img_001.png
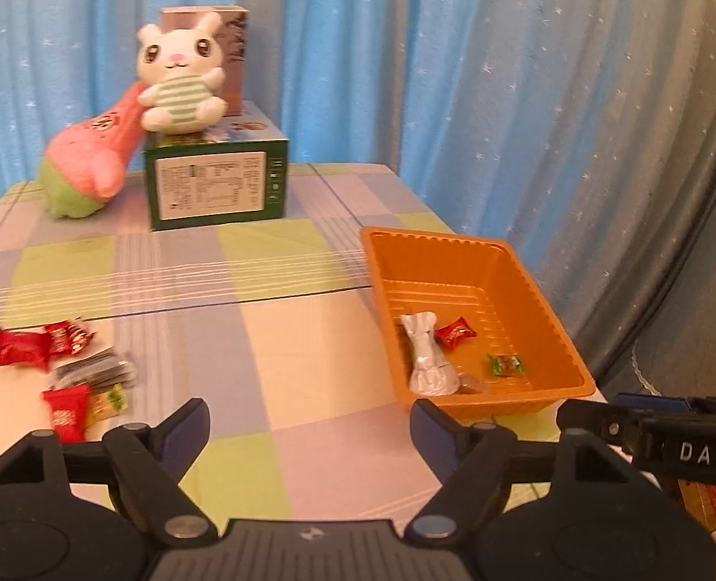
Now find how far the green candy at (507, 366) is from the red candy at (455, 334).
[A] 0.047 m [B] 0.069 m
B
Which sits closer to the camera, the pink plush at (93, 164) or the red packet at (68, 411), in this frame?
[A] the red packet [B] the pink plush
A
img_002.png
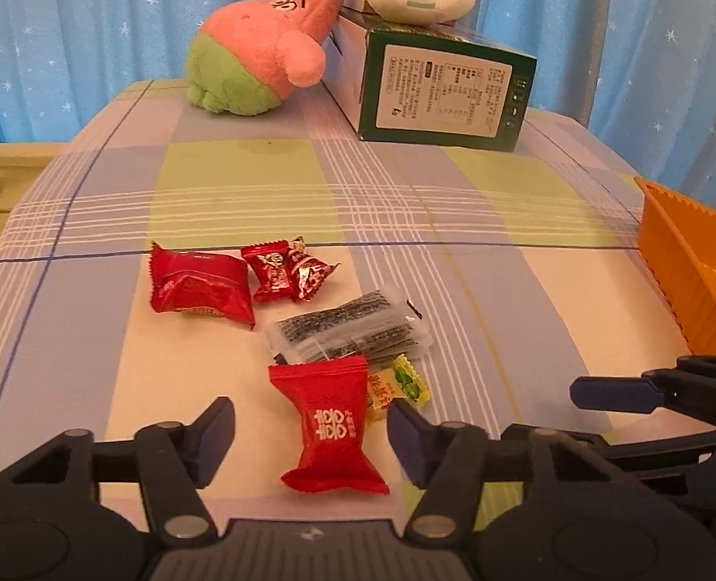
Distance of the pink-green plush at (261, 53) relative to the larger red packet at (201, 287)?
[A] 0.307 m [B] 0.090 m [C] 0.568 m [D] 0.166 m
A
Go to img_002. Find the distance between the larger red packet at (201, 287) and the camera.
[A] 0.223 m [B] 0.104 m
A
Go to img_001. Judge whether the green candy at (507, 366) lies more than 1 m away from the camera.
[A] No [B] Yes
A
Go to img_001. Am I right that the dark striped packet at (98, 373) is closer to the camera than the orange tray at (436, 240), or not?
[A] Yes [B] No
A
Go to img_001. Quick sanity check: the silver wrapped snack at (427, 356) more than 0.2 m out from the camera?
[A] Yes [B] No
A
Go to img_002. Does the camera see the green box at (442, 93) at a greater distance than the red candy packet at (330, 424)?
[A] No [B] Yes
B
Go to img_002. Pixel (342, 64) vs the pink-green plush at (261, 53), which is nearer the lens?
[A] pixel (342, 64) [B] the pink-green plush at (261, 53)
B
